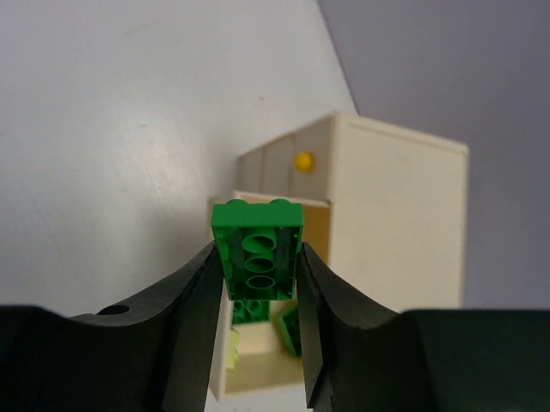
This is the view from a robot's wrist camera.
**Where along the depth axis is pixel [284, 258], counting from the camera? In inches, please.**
Somewhere near 5.2 inches.

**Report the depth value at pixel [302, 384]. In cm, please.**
Somewhere near 27.2 centimeters.

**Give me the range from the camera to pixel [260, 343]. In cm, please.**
Maybe 32.9 centimeters.

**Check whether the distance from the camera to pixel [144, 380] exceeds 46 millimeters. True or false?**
True.

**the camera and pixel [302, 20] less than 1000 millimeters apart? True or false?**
True.

